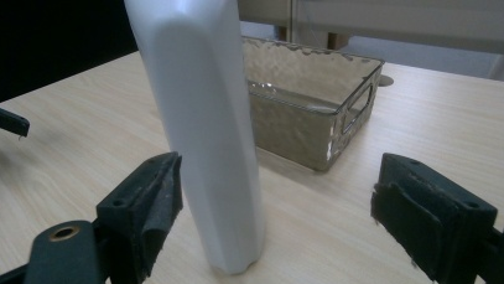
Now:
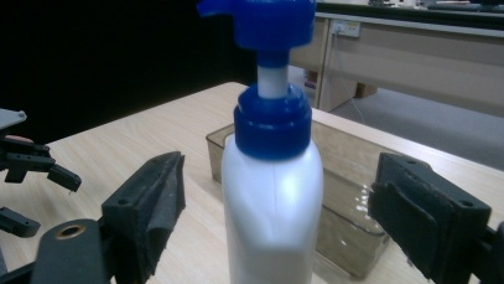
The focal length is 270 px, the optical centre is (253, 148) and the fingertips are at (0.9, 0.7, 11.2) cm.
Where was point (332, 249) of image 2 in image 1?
[294, 150]
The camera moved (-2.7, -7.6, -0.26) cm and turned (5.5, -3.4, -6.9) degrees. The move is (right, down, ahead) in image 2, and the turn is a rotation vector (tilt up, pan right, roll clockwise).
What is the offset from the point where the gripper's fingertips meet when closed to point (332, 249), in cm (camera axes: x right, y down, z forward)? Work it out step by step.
Match in image 1: (294, 150)
Lens distortion: small
Without the rotation = (294, 150) rotated by (-5.5, 3.4, 6.9) degrees = (309, 182)
Disparity in y = 182 − 249 = -67 px
Pixels from centre = 182 − 148 = 34 px
Depth = (focal length × move down − pixels from centre × move ahead) / disparity = (270 × (-7.6) − 34 × (-0.26)) / (-67) = (-2052 − (-8.84)) / (-67) = -2043.16 / (-67) = 30.5 cm
Right of the camera = (x − centre x) × depth / focal length = (332 − 253) × 30.5 / 270 = 8.9 cm
Down from the camera = (y − centre y) × depth / focal length = (249 − 148) × 30.5 / 270 = 11.4 cm
From the fingertips = (right, down, depth) − fingertips = (8.9, 11.4, 30.5) − (0.9, 0.7, 11.2) = (8.0, 10.7, 19.3) cm
Between the fingers? no
